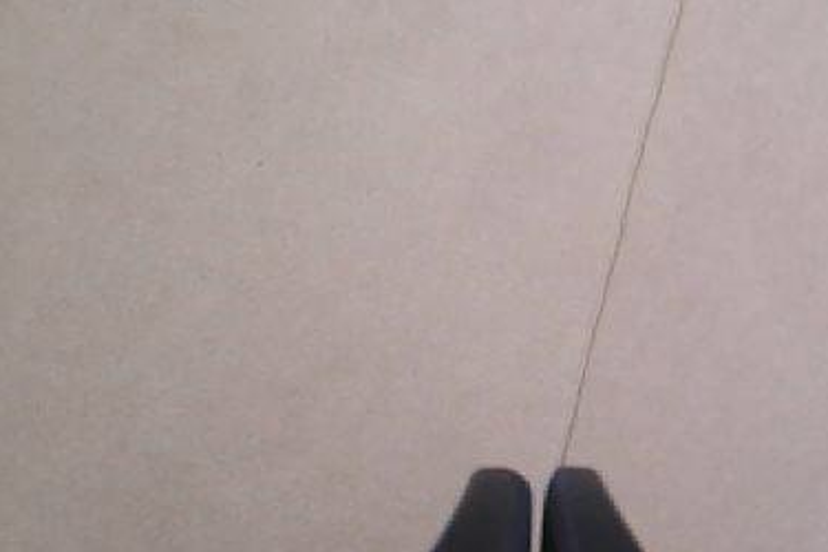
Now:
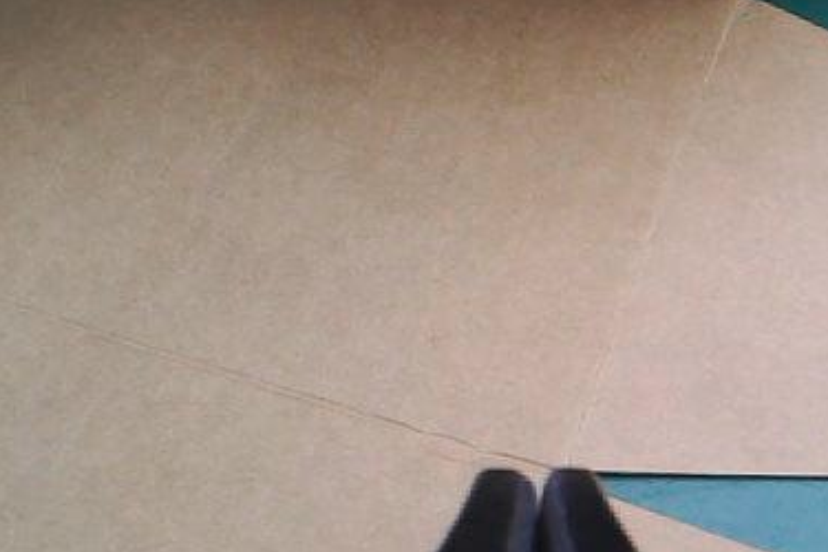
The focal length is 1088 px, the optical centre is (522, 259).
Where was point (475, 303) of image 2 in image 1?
[225, 503]
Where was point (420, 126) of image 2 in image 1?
[124, 274]
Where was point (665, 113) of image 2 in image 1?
[410, 220]
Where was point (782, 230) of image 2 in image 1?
[551, 359]
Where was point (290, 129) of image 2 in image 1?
out of view
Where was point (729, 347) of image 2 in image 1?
hidden
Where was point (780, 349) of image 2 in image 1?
hidden
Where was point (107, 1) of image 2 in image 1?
out of view
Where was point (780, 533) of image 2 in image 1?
out of view
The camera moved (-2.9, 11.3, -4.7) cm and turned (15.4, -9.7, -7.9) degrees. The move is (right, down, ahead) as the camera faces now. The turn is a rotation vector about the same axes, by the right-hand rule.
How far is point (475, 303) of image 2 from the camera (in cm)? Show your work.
Match in image 1: (225, 503)
Lens distortion: small
With the camera's turn undone = (225, 503) rotated by (-15.4, 9.7, 7.9) degrees = (344, 787)
Disparity in y = 787 - 303 = 484 px
Pixels from centre = 787 - 259 = 528 px
Depth = (focal length · move down - pixels from centre · move ahead) / disparity = (1088 · 11.3 - 528 · (-4.7)) / 484 = (12294.4 - (-2481.6)) / 484 = 14776 / 484 = 30.5 cm
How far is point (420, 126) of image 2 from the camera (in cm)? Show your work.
Match in image 1: (124, 274)
Lens distortion: small
With the camera's turn undone = (124, 274) rotated by (-15.4, 9.7, 7.9) degrees = (295, 524)
Disparity in y = 524 - 126 = 398 px
Pixels from centre = 524 - 259 = 265 px
Depth = (focal length · move down - pixels from centre · move ahead) / disparity = (1088 · 11.3 - 265 · (-4.7)) / 398 = (12294.4 - (-1245.5)) / 398 = 13539.9 / 398 = 34.0 cm
